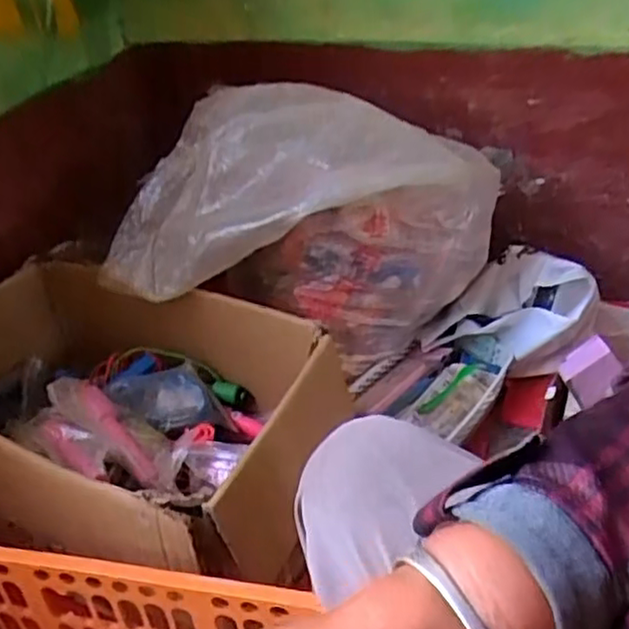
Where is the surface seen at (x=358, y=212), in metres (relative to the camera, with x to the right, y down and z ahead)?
(0.063, -0.146, 0.961)

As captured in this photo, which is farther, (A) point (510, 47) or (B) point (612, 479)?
(A) point (510, 47)

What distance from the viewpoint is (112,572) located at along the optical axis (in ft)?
2.060

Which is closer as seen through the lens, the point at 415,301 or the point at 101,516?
the point at 101,516

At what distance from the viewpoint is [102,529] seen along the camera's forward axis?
2.331ft

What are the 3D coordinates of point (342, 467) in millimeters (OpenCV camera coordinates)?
(20, 107, 468)

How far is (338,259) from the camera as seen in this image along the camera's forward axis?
100.7 cm

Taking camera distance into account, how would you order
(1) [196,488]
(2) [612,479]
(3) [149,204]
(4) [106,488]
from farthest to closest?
(3) [149,204] > (1) [196,488] > (4) [106,488] > (2) [612,479]

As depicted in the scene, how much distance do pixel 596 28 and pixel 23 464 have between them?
0.982m

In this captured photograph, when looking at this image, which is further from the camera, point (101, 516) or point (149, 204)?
point (149, 204)

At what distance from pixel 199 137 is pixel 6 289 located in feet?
1.269

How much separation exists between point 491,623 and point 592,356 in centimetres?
85.7

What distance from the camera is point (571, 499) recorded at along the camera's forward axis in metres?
0.258

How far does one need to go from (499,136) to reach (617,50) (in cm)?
22.5

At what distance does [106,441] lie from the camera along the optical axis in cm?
84.6

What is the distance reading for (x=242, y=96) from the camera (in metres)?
1.018

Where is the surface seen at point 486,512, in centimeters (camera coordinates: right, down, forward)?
(6.6, 7.6, 25.7)

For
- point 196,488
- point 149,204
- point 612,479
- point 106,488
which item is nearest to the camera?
point 612,479

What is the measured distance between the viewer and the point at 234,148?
1015mm

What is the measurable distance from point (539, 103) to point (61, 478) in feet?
3.035

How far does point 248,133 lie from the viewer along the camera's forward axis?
3.330ft

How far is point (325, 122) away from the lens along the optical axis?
3.313ft

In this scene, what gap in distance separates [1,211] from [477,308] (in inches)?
32.99
